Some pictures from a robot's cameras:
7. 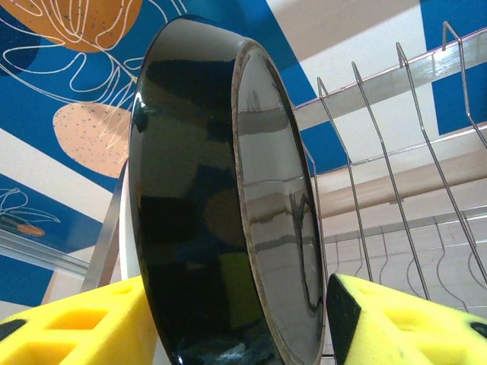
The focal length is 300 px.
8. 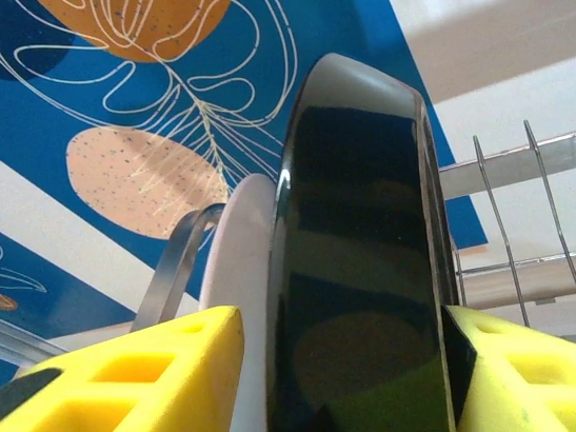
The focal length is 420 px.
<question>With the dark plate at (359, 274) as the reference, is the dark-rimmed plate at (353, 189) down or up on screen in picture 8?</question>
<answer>up</answer>
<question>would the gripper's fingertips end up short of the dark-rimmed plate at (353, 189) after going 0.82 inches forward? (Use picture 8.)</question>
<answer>no</answer>
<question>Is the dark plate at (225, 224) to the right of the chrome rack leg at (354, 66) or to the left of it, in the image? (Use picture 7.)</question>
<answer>left</answer>
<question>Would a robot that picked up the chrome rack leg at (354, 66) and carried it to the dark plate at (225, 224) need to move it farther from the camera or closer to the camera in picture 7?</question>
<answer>closer</answer>
